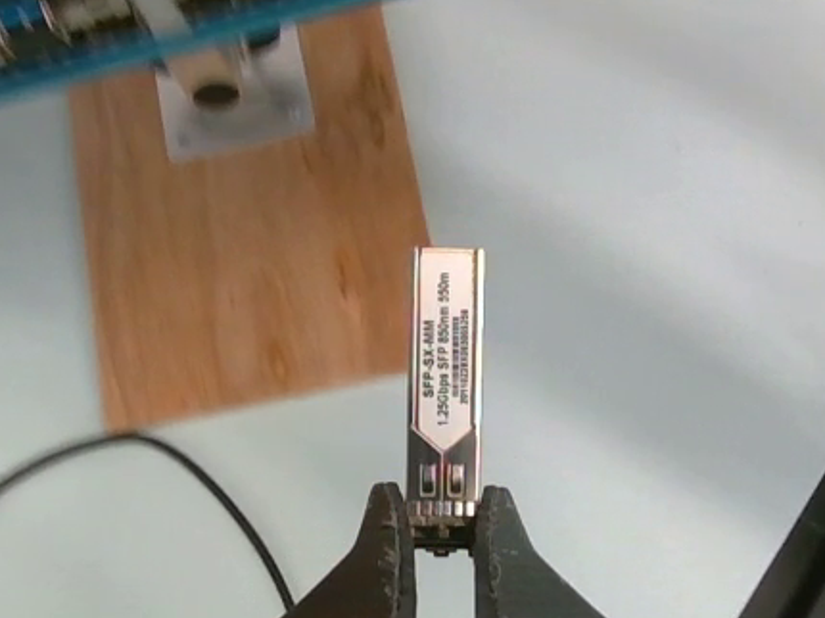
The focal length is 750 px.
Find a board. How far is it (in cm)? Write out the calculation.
Location: (252, 261)
Edges: (84, 251), (417, 183)
Apparent size = √((417 − 84)² + (251 − 183)²) = 340 px
True size ≈ 22.0 cm
Distance = focal length × true size / apparent size = 750 × 22.0 / 340 = 48.5 cm
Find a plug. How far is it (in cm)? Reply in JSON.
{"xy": [449, 356], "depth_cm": 13.6}
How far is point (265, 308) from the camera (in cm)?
47.3
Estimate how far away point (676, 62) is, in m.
0.501
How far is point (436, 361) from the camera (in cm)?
13.5
